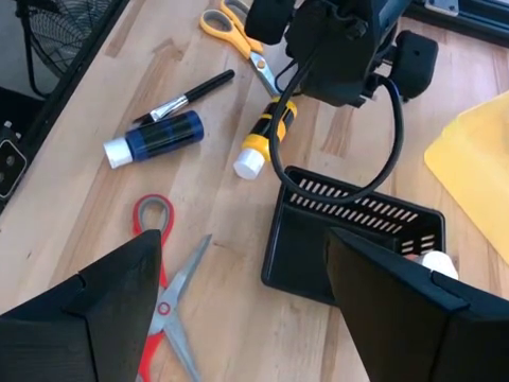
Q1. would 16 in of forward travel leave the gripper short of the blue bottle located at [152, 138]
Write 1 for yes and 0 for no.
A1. 0

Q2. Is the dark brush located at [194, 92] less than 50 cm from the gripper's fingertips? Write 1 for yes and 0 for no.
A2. 1

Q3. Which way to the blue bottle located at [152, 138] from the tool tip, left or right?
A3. Left.

